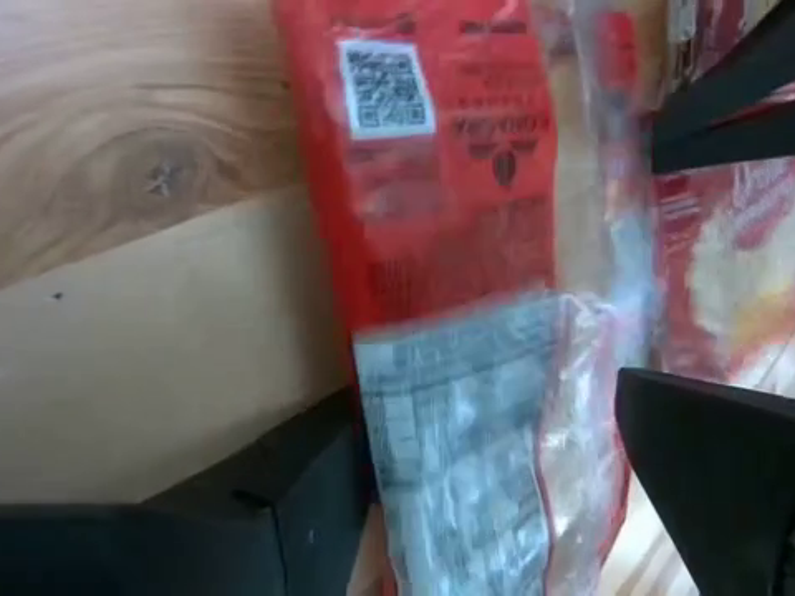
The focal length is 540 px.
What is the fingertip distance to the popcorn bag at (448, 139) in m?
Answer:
Something like 0.052m.
